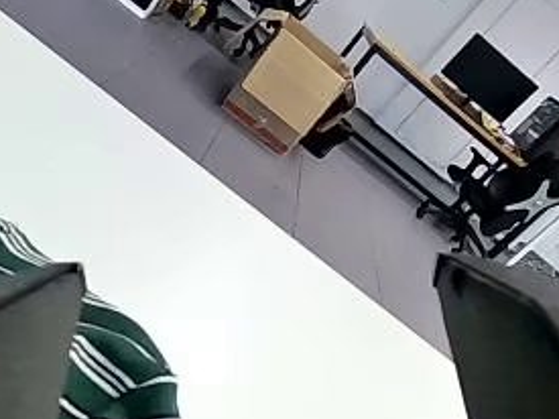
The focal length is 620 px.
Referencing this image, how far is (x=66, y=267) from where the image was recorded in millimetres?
92

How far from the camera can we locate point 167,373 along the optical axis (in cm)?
28.9

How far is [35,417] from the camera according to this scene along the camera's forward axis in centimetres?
8.5

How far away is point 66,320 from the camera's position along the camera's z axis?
0.094 metres

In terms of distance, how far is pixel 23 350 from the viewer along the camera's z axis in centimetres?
7.9

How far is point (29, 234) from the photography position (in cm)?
30.5
